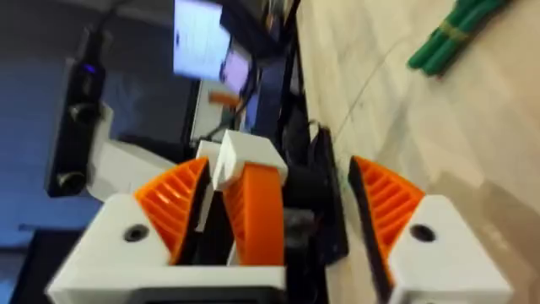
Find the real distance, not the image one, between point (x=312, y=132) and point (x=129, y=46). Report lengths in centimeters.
271.6 cm.
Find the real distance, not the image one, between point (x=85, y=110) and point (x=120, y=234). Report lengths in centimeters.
16.8 cm.
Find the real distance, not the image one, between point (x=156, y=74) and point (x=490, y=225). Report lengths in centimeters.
290.8 cm.
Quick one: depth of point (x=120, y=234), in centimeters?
11.1 cm.
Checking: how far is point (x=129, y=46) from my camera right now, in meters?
2.739 m.
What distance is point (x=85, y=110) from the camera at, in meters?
0.239 m.
